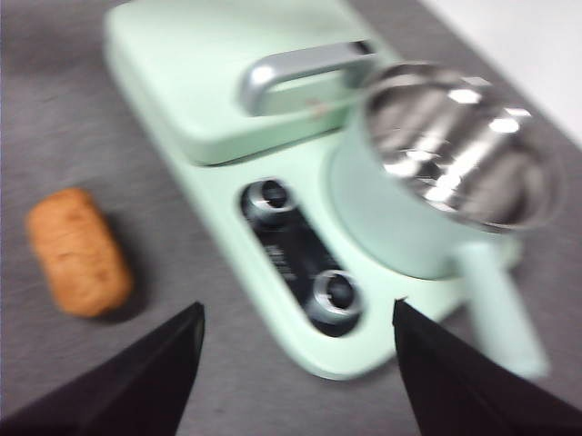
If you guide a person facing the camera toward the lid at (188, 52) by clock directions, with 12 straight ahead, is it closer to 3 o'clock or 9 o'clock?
3 o'clock
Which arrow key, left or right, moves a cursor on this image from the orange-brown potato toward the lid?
right
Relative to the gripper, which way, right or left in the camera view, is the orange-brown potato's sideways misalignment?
left
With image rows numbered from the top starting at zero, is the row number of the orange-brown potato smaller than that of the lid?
no
